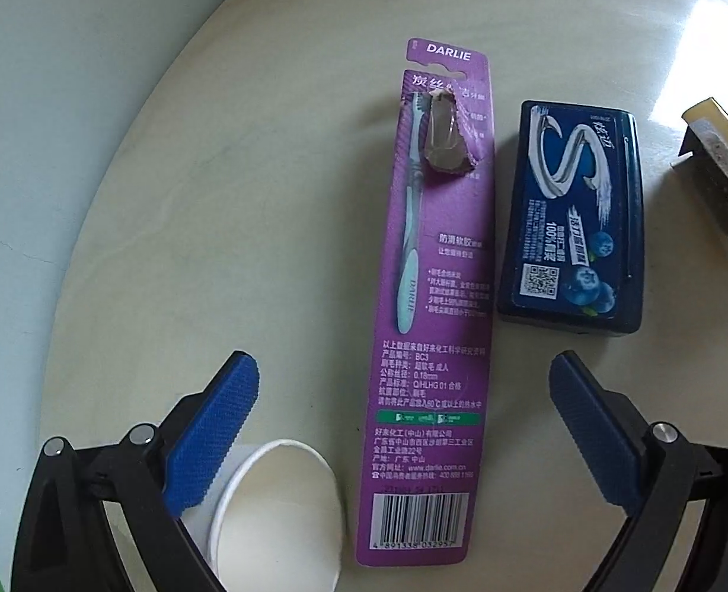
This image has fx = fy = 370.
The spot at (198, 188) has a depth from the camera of one hundred ninety-two millimetres.
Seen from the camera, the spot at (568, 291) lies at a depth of one hundred three millimetres.
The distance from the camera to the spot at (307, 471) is one hundred twenty-four millimetres.
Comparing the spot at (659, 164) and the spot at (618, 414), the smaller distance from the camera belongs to the spot at (618, 414).
